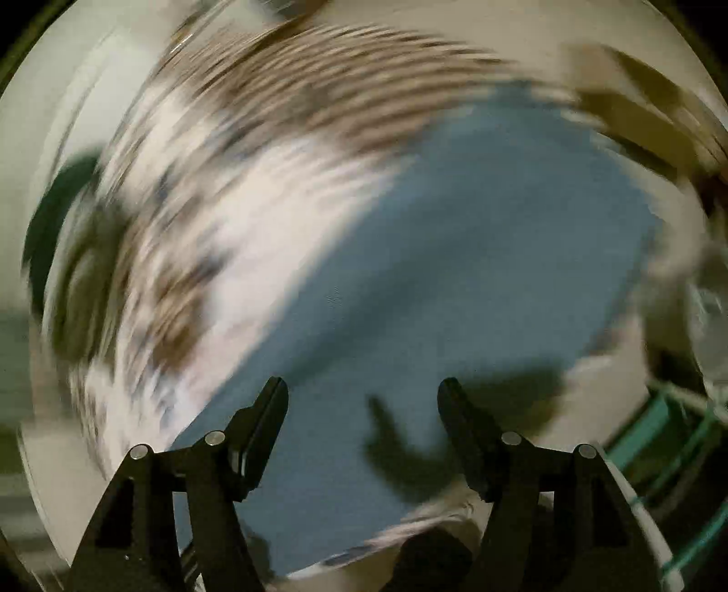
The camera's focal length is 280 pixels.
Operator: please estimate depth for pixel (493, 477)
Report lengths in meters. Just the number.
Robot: 0.064
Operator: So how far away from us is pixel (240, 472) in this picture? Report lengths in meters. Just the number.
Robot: 0.069
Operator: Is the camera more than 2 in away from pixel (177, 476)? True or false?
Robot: True
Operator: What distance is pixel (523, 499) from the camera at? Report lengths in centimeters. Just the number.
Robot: 5.0
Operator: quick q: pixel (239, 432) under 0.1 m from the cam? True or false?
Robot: True
